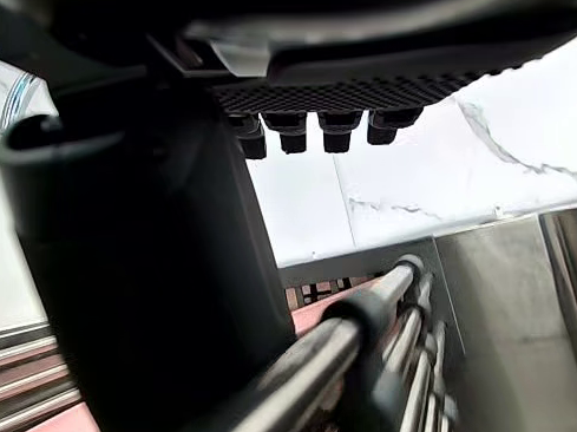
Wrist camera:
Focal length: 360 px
**Question:** Not the pixel distance, the real one: how far is the spot at pixel x=509, y=113 from the spot at pixel x=568, y=103? Round it.
**Answer:** 2 inches

**Question:** Tell me the distance between the camera and the spot at pixel x=402, y=190. Round it.
**Answer:** 15 inches

**Question:** What depth does the camera see the spot at pixel x=417, y=210 at? Round it.
**Answer:** 15 inches

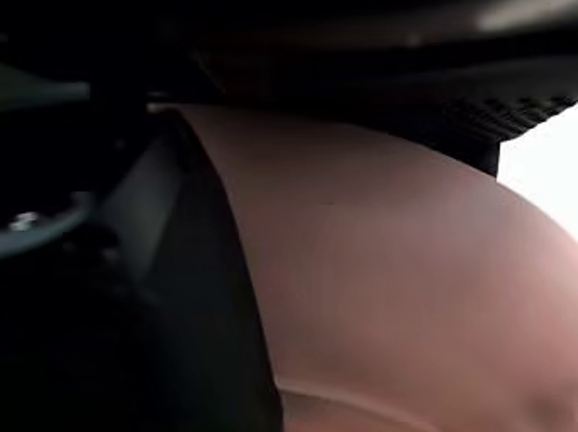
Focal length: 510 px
**Question:** Not the pixel distance, the real one: how far is the spot at pixel x=233, y=200 from the spot at pixel x=544, y=256? Round it.
**Answer:** 2 inches

**Question:** Tell me the distance between the camera and the spot at pixel x=326, y=312. Round it.
**Answer:** 3 inches

**Question:** What depth does the camera see the spot at pixel x=516, y=427 at? Round it.
**Answer:** 3 inches

